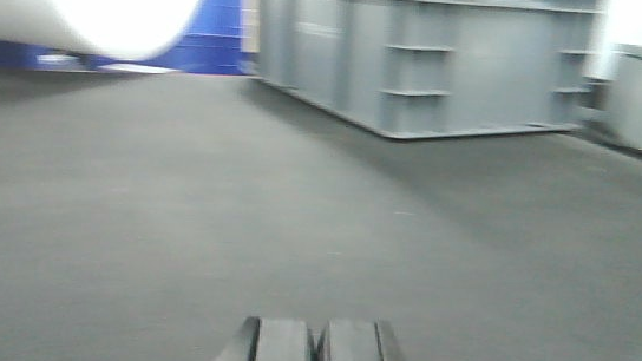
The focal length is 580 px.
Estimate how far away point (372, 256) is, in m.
0.502
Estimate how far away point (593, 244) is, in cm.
56.7
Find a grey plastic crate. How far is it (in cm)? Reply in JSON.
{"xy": [410, 57], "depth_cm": 83.4}
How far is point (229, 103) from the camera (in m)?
1.038
